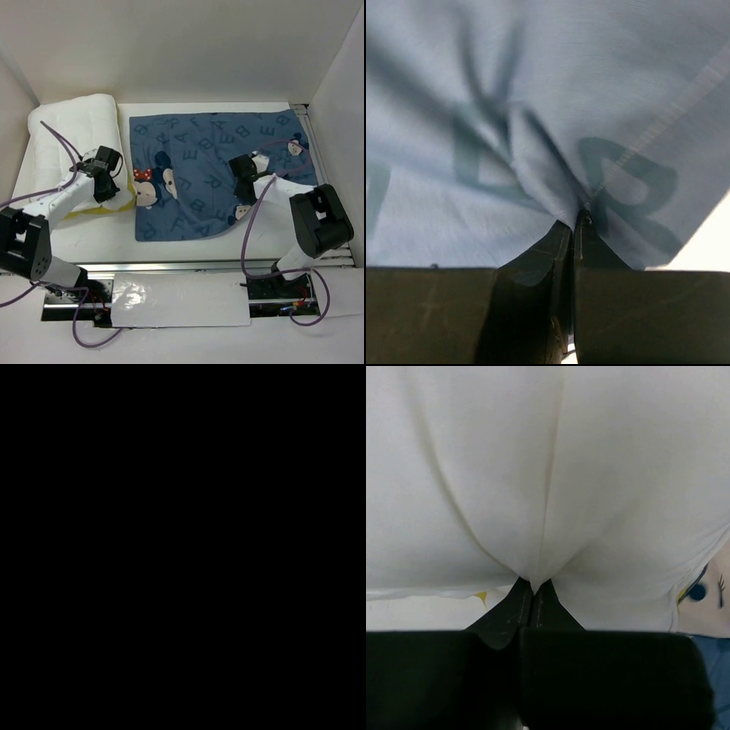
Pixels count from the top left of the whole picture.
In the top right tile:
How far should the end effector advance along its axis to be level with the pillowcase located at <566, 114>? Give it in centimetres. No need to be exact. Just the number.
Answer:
2
